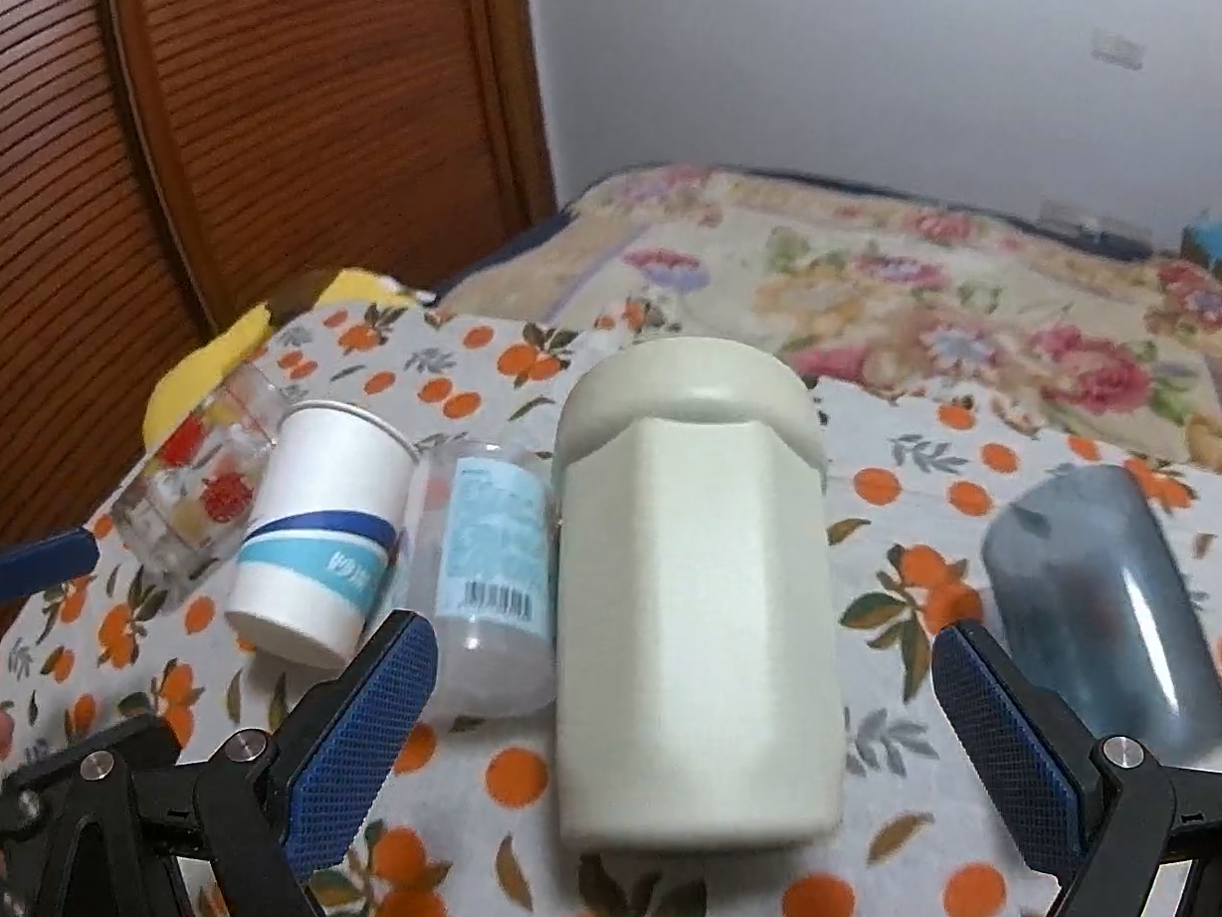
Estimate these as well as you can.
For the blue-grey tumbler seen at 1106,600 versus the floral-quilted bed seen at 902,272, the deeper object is the floral-quilted bed.
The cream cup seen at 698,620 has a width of 7.1 centimetres.
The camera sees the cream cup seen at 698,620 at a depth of 13.1 centimetres.
